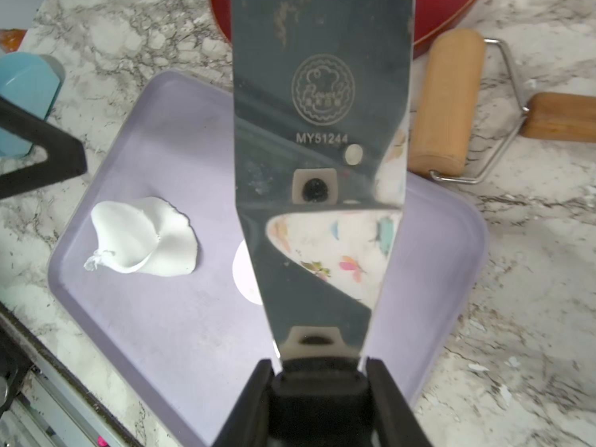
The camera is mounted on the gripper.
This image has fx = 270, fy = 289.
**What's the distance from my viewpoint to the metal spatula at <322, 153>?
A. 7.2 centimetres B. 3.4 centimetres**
A.

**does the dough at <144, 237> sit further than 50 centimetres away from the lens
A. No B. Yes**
A.

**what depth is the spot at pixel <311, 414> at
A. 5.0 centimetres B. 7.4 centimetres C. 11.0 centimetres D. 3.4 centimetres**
B.

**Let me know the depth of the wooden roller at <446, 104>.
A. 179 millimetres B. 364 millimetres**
A.

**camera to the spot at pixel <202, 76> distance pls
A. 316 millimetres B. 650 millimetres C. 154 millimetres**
A.

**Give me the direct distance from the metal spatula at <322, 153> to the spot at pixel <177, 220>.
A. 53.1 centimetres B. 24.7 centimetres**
B.

